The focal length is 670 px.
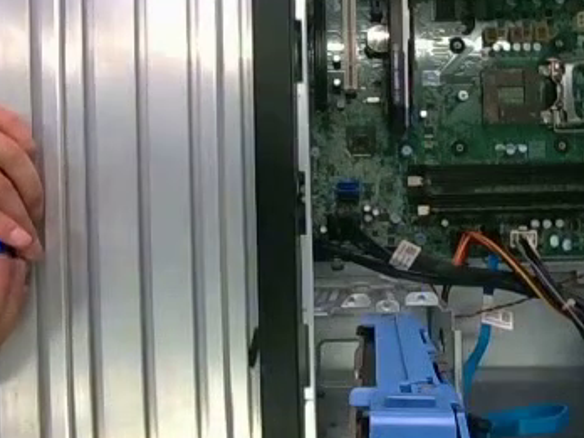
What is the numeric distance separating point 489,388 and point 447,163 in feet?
0.57

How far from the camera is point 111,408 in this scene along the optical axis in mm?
519

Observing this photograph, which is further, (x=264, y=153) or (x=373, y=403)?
(x=264, y=153)

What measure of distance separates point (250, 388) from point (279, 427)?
0.597 feet

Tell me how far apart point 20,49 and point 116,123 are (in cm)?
9.3

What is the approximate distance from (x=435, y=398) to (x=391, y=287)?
31.1cm

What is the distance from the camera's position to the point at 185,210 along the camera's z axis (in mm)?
515

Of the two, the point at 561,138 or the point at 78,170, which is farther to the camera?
the point at 78,170

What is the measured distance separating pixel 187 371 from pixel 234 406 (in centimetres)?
4.4

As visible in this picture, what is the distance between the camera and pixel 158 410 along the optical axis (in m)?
0.51

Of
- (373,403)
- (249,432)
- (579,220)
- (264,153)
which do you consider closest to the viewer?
(373,403)

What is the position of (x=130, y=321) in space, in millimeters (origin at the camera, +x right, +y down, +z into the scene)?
(-121, 78, 519)

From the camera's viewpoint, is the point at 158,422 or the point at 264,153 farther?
the point at 158,422

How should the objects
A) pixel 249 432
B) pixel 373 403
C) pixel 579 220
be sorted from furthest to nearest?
pixel 249 432, pixel 579 220, pixel 373 403

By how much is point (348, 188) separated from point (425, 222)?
6.1 cm

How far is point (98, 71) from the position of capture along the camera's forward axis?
52.5 cm

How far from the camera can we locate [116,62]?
0.52 meters

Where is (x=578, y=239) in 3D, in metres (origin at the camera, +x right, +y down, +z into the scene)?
(0.209, 0.015, 0.466)

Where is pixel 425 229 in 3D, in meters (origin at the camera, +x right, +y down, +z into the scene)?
(0.097, 0.007, 0.477)

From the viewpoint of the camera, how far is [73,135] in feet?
1.73

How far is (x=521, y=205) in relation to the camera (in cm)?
46.5

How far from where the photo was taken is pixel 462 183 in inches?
18.56

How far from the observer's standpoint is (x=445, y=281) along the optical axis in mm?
420
